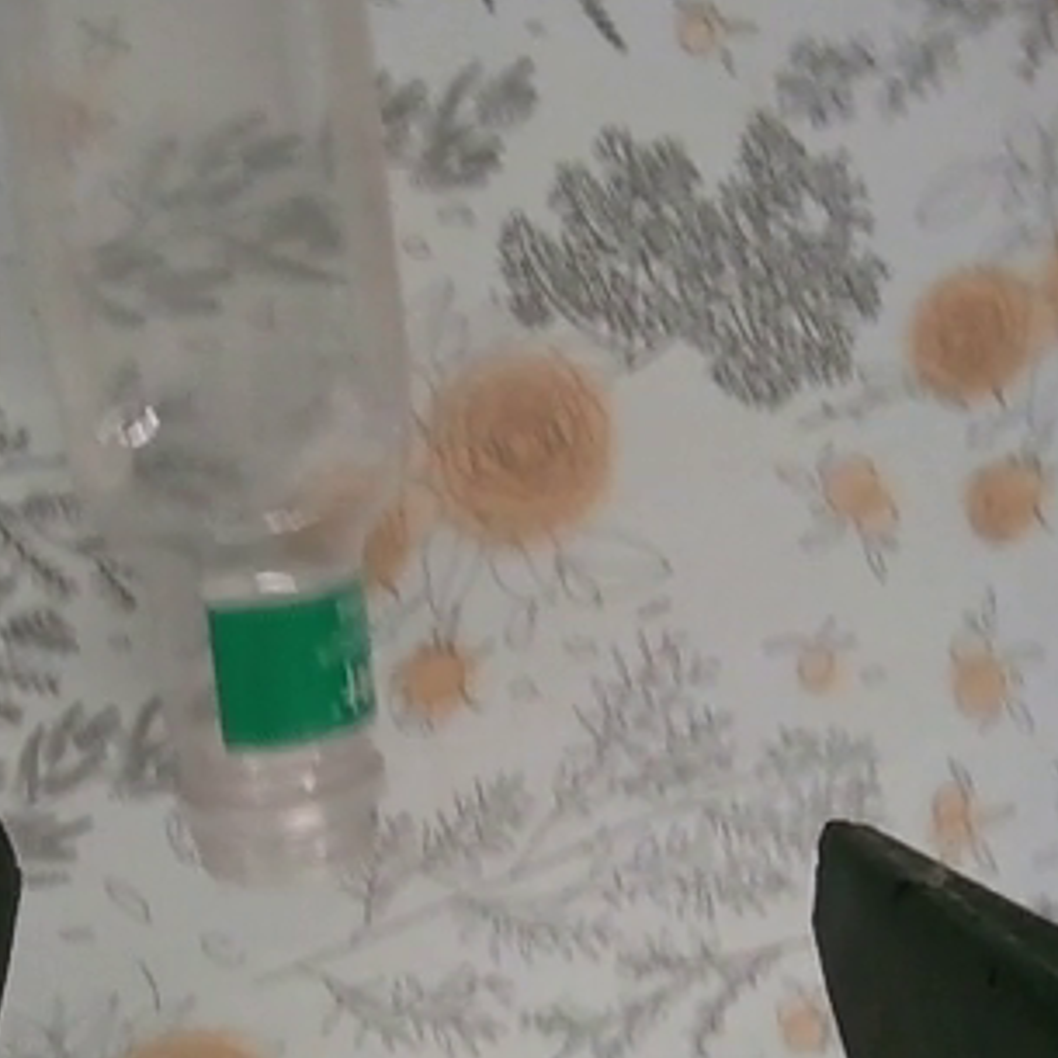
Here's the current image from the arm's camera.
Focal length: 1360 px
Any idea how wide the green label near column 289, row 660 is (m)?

0.028 m

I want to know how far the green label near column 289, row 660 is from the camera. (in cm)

24.3 cm

